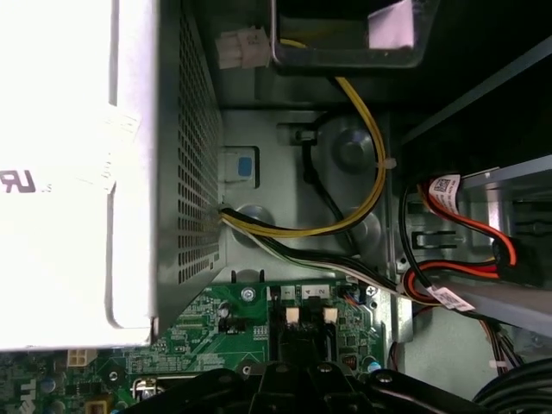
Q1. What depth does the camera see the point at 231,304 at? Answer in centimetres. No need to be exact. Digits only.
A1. 20

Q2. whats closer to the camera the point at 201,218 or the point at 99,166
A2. point at 99,166

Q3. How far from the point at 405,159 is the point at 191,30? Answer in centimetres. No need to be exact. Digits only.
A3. 15

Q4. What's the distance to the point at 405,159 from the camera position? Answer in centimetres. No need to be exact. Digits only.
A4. 21

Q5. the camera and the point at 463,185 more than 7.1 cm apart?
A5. yes

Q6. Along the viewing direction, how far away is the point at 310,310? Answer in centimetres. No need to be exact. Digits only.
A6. 19

